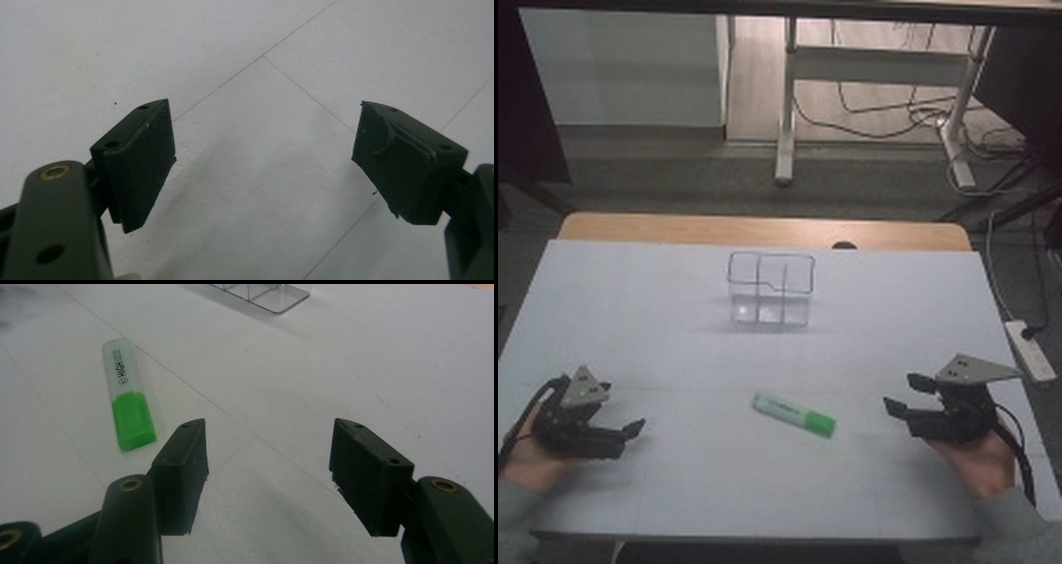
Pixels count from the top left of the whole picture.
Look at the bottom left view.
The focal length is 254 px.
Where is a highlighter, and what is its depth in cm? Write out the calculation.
Pixel: (127, 393)
Edges: (109, 397), (144, 391)
Span in pixels = √((144 − 109)² + (397 − 391)²) = 36 px
True span ≈ 2.5 cm
Distance from the camera = focal length × true span / span in pixels = 254 × 2.5 / 36 = 17.6 cm
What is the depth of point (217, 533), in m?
0.139
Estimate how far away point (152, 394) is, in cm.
20.5
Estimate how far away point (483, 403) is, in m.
0.181
